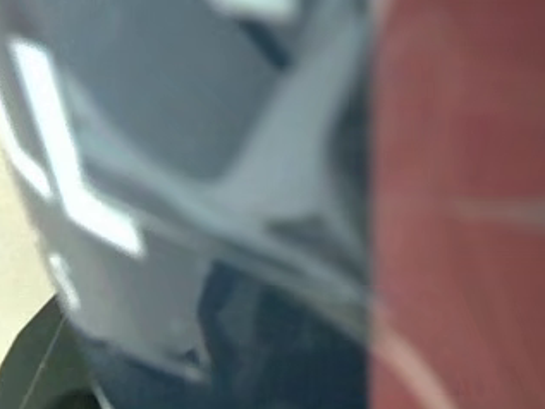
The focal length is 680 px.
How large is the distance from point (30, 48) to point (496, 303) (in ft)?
0.104

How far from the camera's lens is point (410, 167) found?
0.032m

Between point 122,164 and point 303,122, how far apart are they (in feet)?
0.051

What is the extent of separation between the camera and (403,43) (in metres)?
0.029

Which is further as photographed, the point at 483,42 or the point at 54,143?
the point at 54,143

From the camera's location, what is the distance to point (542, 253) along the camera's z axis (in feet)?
0.108

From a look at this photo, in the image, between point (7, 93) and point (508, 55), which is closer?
point (508, 55)

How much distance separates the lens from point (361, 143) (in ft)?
0.104

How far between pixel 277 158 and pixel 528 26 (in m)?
0.013

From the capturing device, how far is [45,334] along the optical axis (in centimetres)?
7.1

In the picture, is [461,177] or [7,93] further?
[7,93]

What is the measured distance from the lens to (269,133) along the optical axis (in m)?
0.033

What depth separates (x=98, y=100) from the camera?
1.57 inches

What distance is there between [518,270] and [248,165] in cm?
1.5

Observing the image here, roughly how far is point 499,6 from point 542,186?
0.46 inches

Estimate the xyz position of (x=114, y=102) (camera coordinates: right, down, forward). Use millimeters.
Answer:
(-9, -6, 38)

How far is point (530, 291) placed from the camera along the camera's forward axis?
0.034 m

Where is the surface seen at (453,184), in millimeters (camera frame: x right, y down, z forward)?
(9, -1, 32)

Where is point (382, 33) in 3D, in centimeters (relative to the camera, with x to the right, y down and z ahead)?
(0.5, -0.8, 2.9)

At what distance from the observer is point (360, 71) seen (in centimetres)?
3.0
